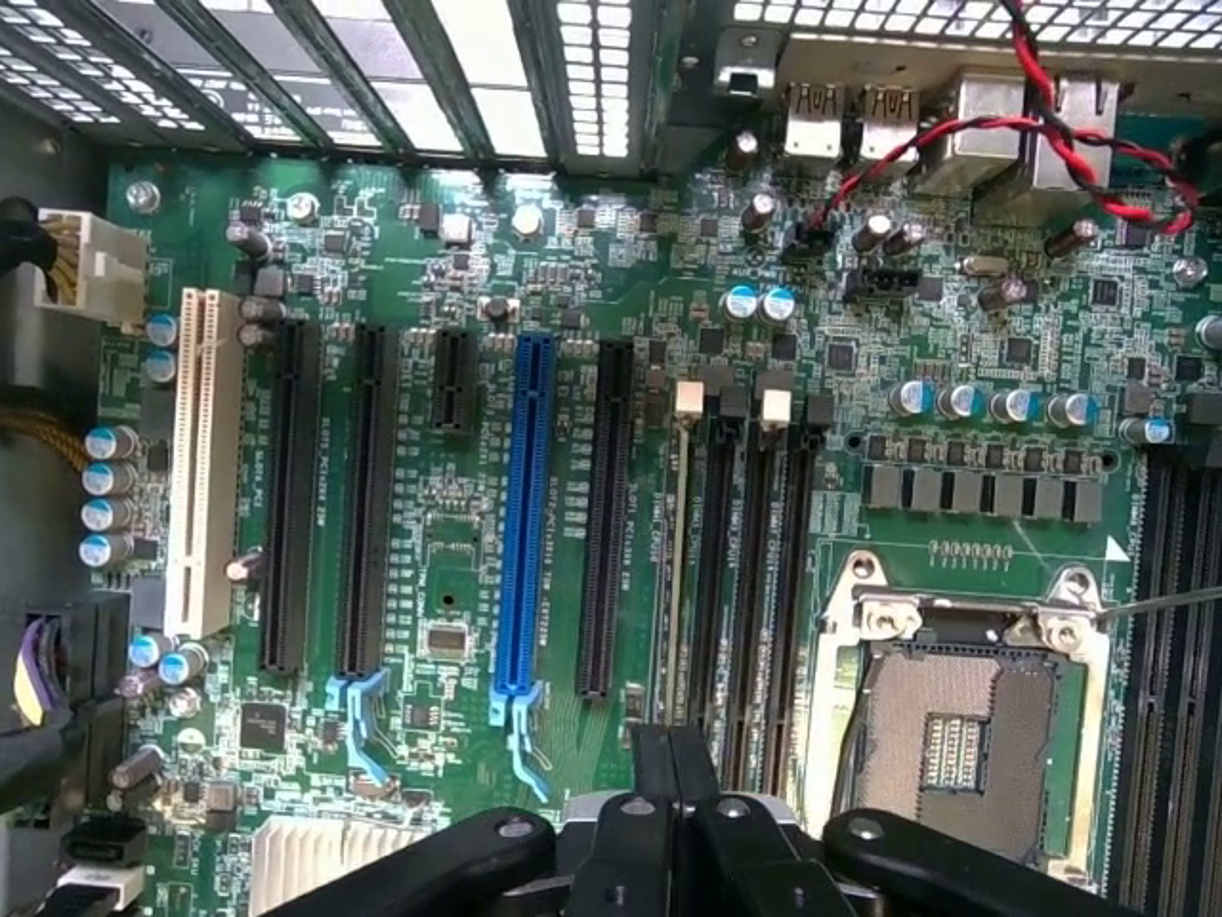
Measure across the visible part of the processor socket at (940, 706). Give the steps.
Real size ≈ 7.8 cm
Opposite edges: (812, 692), (1101, 725)
Size in pixels = √((1101 − 812)² + (725 − 692)²) = 291 px
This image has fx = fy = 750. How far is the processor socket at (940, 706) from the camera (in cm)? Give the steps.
Depth = focal length × real size ÷ size in pixels = 750 × 7.8 ÷ 291 = 20.1 cm
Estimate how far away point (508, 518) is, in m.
0.189
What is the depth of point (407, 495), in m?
0.199
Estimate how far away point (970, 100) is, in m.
0.166
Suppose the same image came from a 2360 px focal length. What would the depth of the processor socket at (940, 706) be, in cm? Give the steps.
Depth = focal length × real size ÷ size in pixels = 2360 × 7.8 ÷ 291 = 63.3 cm
